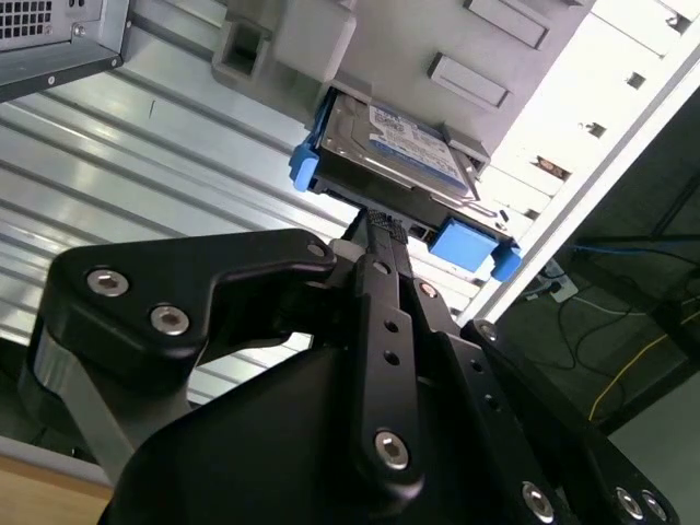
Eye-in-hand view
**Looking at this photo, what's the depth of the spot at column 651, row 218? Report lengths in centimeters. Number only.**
122.3

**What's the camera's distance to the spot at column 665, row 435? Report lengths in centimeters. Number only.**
149.7

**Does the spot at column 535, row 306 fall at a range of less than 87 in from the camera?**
yes

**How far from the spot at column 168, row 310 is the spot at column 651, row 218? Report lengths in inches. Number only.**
57.6

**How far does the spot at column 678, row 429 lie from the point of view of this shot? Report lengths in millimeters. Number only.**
1462

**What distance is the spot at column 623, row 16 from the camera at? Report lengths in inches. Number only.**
11.4

